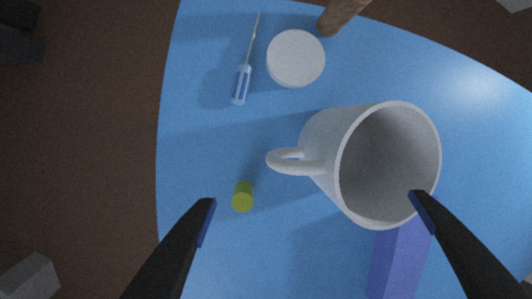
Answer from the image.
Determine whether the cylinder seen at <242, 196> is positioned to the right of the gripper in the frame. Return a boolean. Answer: false
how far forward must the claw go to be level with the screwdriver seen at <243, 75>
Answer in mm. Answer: 135 mm
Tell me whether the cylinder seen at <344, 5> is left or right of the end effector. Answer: right
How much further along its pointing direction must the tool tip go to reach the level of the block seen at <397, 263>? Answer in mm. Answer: 58 mm
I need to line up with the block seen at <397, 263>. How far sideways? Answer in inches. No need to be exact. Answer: 4 in right
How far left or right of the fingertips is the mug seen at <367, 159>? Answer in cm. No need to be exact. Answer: 8 cm right
